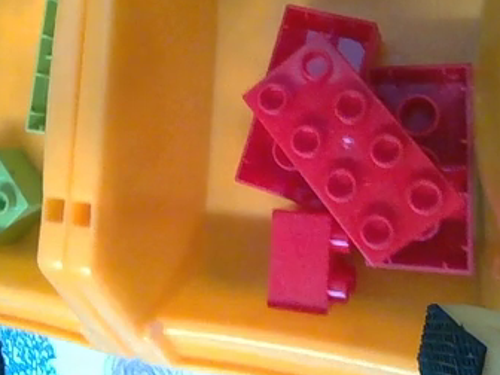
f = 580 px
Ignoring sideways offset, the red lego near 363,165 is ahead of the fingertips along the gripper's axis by 7.3cm.
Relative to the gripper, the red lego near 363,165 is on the right.
